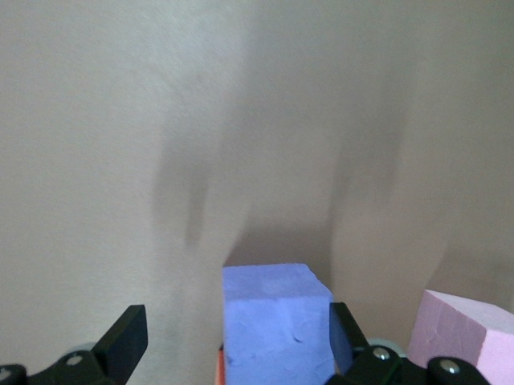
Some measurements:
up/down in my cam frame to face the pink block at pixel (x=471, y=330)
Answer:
It has to go down to point at the pink block at pixel (x=471, y=330).
